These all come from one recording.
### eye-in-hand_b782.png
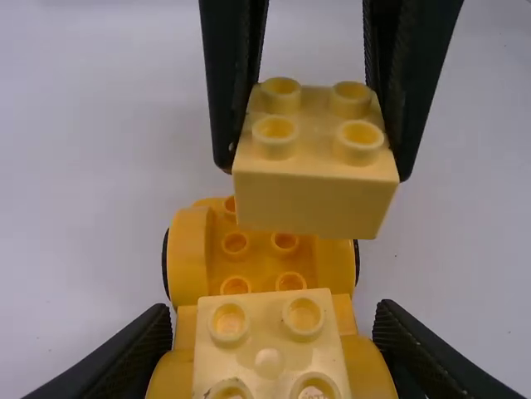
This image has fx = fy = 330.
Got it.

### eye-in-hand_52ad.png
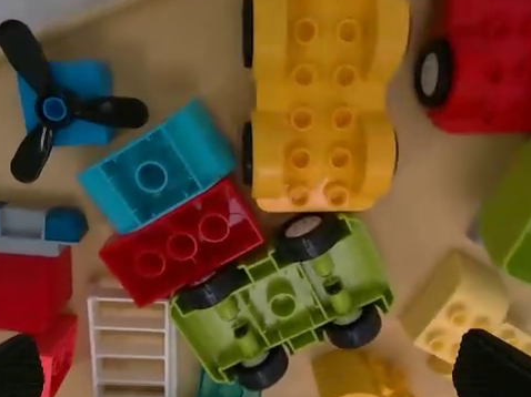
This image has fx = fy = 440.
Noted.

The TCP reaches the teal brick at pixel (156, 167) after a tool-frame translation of 1.5 inches left, 0.3 inches up and 3.7 inches forward.
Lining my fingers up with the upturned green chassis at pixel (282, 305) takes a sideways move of 0.6 inches right.
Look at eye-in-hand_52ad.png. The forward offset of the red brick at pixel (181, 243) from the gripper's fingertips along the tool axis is 3.4 inches.
